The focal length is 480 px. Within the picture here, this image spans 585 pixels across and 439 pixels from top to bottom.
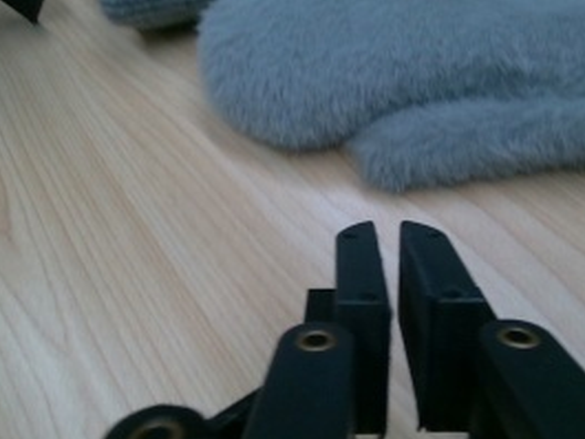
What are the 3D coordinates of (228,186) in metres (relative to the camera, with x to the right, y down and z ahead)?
(-0.022, -0.012, 0.174)

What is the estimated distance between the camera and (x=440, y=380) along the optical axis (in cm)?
7.4

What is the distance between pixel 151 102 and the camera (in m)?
0.201

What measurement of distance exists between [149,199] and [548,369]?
0.474 ft

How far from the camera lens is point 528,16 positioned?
0.160m

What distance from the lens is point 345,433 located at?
51 millimetres

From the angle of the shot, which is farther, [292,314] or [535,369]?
[292,314]

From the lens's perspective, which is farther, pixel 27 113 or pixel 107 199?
pixel 27 113

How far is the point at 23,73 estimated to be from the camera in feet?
0.720

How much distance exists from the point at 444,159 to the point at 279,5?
8.2 centimetres

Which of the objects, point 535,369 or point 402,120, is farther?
point 402,120

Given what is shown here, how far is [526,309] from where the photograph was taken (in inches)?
5.34

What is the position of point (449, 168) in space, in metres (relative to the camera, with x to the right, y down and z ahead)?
(0.054, -0.017, 0.159)

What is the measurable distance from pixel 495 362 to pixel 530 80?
0.128m

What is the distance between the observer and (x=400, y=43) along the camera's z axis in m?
0.162

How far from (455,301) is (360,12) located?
13.0 centimetres

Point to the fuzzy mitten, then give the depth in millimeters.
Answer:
(453, 67), 158 millimeters

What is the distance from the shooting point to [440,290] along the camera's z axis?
0.247ft
